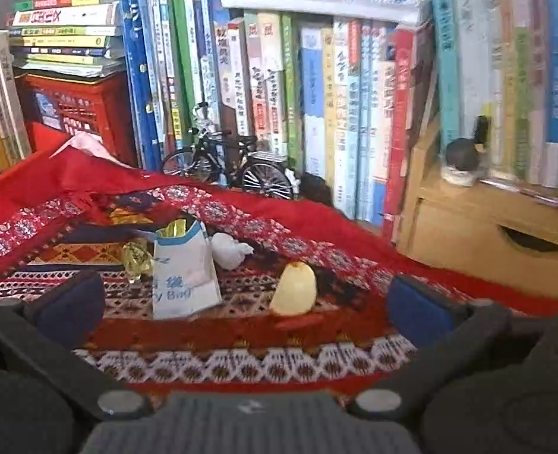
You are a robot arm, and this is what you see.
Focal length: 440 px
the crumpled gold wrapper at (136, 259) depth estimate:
45.4 centimetres
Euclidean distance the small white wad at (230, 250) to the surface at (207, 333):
8.9 centimetres
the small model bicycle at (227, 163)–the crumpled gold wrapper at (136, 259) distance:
16.2 centimetres
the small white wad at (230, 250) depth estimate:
43.4 centimetres
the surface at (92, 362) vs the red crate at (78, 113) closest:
The surface at (92, 362)
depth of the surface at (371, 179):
46.7 centimetres
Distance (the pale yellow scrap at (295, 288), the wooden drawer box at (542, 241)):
23.6 centimetres
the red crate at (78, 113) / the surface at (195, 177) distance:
20.4 centimetres
